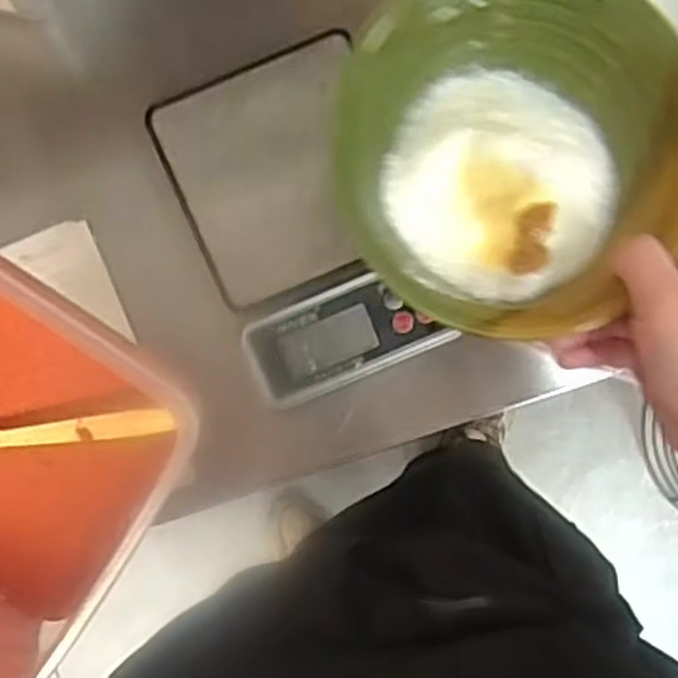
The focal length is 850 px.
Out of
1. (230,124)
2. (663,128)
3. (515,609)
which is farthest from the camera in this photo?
(230,124)

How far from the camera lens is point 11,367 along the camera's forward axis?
0.371m

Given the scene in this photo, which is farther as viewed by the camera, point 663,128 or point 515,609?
point 663,128

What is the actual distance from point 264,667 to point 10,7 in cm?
49.1

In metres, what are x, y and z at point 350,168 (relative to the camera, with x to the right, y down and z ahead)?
(0.007, -0.087, 0.477)

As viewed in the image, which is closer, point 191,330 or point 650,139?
point 650,139

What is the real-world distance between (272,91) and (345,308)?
0.148 m

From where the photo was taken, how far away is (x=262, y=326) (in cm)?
58.6

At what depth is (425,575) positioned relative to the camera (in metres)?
0.435

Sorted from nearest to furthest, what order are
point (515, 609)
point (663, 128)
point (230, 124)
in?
point (515, 609) → point (663, 128) → point (230, 124)

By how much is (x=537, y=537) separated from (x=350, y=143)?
0.956 ft

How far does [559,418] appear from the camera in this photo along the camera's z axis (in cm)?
146.8

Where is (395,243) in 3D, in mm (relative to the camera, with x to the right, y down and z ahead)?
(32, -49, 483)

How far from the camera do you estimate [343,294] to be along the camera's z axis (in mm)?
591

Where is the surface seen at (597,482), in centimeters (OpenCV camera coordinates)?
(45.1, 25.6, 145.1)

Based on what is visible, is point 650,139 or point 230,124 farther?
point 230,124

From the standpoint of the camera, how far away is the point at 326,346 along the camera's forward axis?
59.3 cm

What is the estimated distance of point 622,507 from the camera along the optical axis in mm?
1426

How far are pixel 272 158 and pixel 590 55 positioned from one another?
207 millimetres

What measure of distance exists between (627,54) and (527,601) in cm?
29.8

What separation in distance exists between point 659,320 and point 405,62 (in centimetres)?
18.5

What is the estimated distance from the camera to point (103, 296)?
61.9 cm

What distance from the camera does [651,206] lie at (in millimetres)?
486
